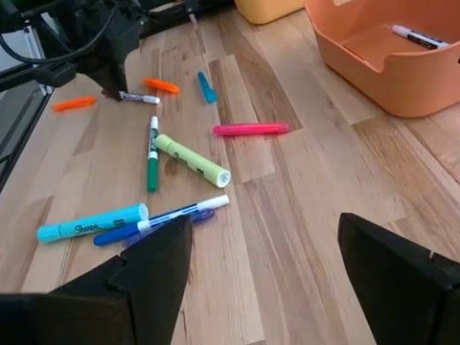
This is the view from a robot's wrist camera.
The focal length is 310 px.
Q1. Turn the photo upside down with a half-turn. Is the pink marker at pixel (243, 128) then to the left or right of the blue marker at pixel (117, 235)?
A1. left

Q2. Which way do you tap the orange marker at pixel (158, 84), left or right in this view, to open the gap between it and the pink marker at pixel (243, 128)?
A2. left

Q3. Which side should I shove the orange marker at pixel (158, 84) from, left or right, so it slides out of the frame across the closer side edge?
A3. right

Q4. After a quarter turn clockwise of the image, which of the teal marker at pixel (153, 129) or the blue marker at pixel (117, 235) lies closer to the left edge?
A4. the blue marker

